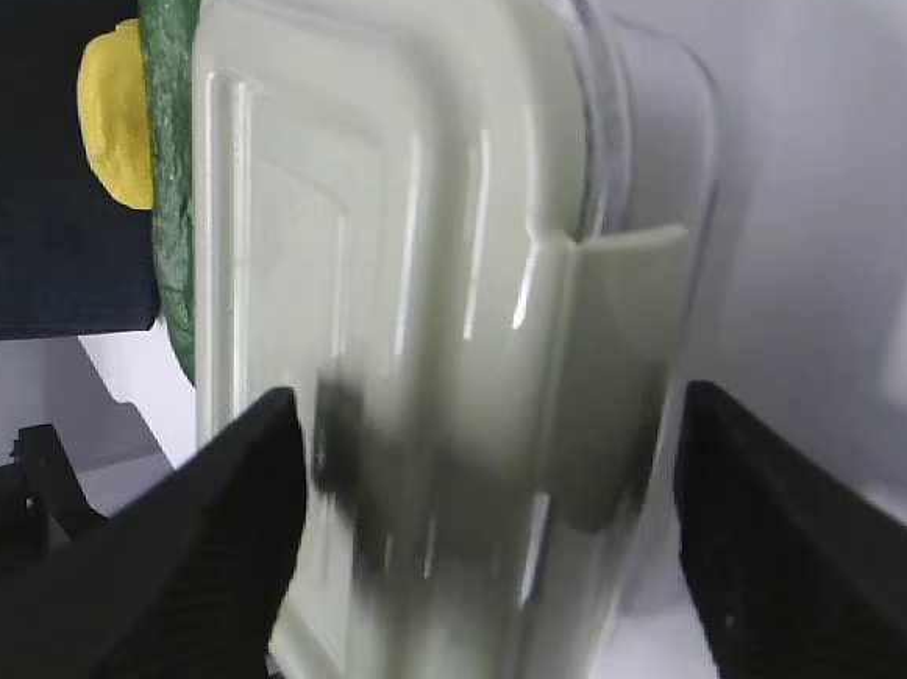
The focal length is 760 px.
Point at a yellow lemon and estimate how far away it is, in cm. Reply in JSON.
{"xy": [111, 74], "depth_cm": 26.6}
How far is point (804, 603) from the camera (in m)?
0.07
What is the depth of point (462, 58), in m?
0.09
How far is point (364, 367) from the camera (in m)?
0.10
